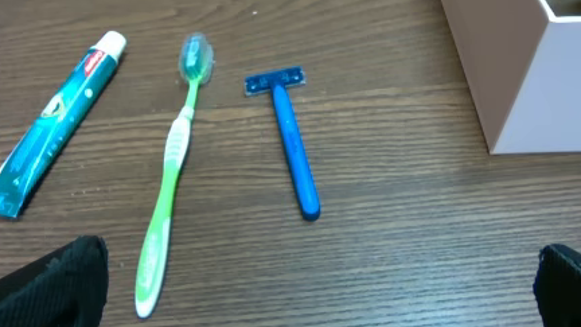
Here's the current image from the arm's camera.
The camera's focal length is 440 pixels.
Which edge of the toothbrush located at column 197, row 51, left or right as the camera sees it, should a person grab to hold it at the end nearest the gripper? Right
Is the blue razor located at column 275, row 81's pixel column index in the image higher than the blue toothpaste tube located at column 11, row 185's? Yes
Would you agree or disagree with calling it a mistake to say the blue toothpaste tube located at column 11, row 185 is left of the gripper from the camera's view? Disagree
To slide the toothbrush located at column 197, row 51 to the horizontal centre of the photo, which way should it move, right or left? Right
